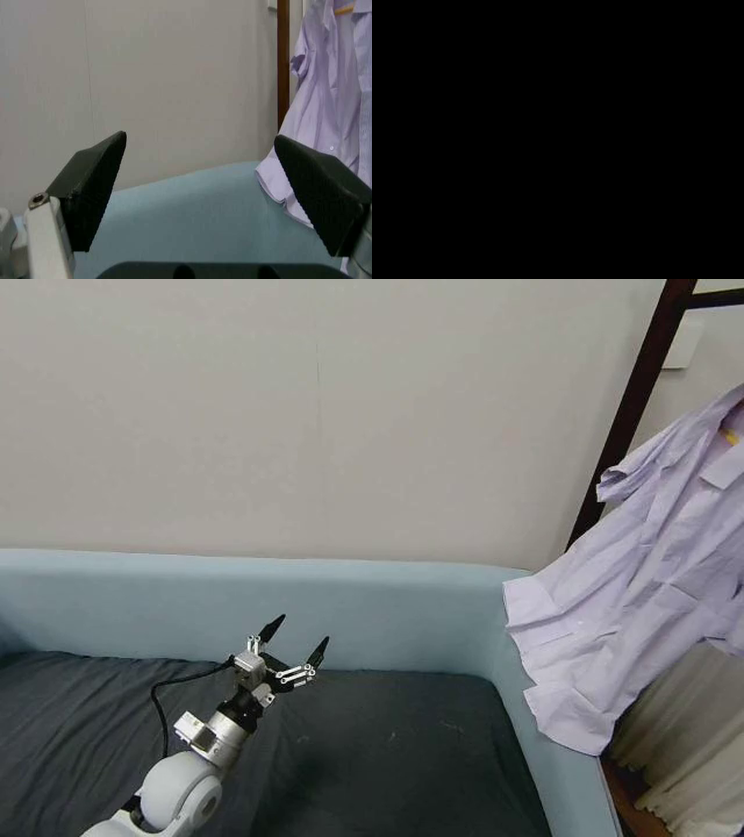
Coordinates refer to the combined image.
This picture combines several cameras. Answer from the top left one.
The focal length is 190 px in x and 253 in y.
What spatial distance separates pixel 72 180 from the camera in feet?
0.27

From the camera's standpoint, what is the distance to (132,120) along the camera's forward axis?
2.151 ft

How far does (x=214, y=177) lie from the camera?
65.4 centimetres

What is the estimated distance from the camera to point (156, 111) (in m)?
0.69

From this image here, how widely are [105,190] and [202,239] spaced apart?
57.4 cm

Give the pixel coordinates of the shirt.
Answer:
(331, 98)

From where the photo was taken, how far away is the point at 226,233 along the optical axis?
649mm

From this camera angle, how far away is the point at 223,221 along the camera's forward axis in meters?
0.64

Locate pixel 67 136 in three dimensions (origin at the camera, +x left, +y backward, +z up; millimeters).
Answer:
(365, -585, 11)

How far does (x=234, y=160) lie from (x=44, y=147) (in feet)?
2.36

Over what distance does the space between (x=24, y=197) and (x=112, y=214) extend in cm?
27.3

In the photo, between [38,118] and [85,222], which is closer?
[85,222]

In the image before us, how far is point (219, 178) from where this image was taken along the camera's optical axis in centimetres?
65.4

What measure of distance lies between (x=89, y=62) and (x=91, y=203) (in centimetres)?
61.3

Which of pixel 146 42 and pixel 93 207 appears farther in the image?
pixel 146 42

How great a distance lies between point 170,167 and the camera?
2.357ft

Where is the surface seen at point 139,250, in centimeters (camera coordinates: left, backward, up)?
(13.0, -53.8, -23.5)
